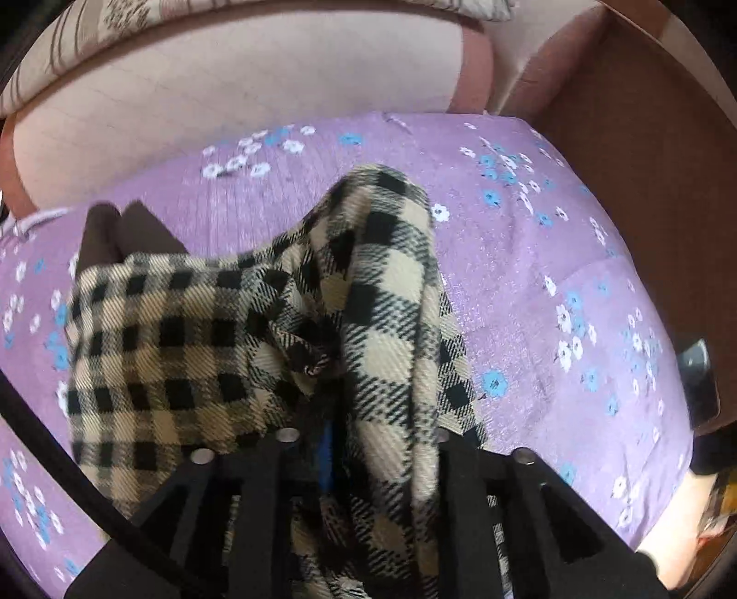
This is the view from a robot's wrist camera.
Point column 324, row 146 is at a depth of 27 cm.
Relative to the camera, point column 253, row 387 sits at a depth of 14 cm.
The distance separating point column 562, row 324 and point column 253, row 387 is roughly 26 cm.
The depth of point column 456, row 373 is 12 cm.
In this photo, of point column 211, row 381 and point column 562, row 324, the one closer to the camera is point column 211, row 381.
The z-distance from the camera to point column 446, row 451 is 7 cm.
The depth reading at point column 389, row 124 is 31 cm.
